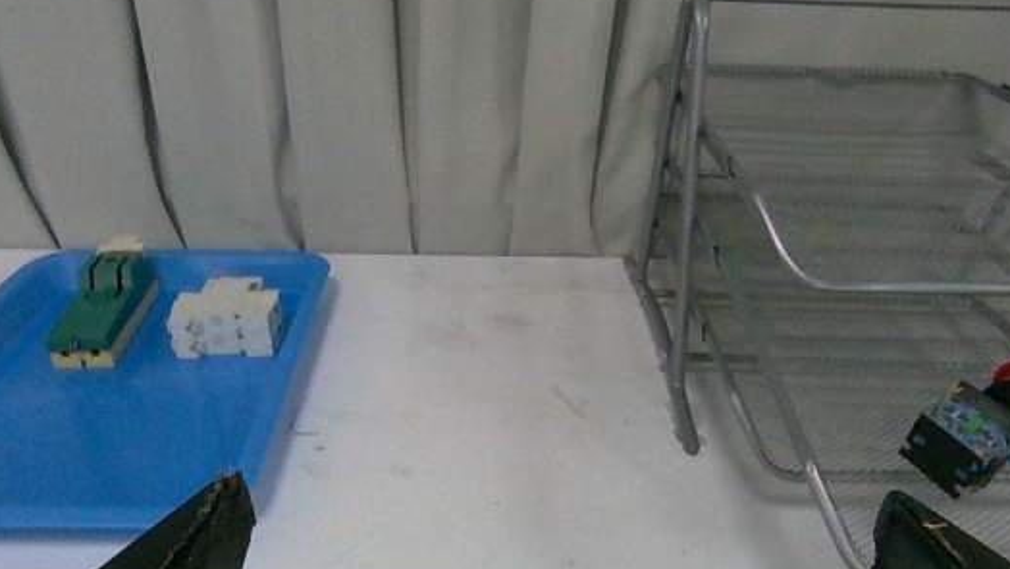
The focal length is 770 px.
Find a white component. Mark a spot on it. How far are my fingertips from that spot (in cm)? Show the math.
Where the fingertips would meet: at (548, 484), depth ≈ 10.2 cm
White component: at (226, 323), depth ≈ 56.8 cm
Ahead = object depth - fingertip depth = 56.8 - 10.2 = 46.6 cm
Right of the fingertips ≈ -19.7 cm
Down from the fingertips ≈ -2.1 cm
Total distance = sqrt(ahead^2 + right^2 + down^2) = sqrt(46.6^2 + (-19.7)^2 + (-2.1)^2) = 50.6 cm
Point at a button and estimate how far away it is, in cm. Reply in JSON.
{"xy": [989, 429], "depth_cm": 34.8}
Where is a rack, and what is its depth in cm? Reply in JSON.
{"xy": [694, 232], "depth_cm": 50.9}
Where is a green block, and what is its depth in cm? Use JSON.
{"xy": [101, 311], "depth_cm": 58.6}
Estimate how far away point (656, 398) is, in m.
0.55
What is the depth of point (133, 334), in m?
0.61
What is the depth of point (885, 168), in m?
0.67
